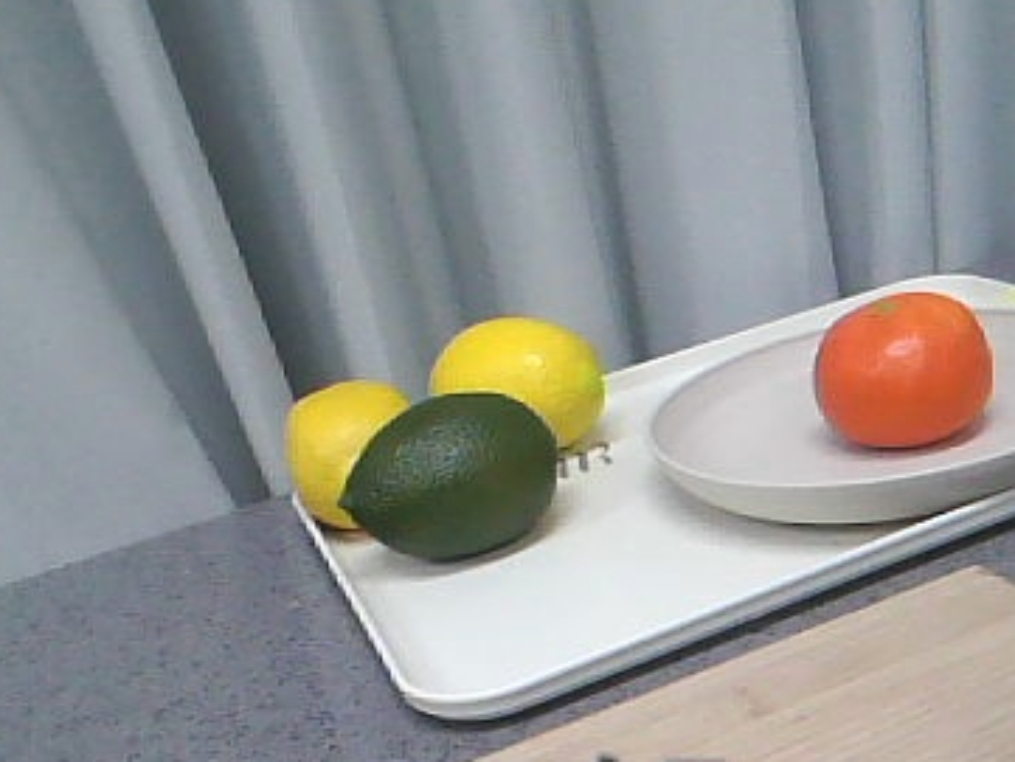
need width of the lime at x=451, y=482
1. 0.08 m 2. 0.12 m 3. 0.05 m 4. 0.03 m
1.
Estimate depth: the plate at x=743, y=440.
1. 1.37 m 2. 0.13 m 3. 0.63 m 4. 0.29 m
3.
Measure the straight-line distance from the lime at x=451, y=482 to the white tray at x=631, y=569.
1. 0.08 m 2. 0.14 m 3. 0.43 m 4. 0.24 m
1.
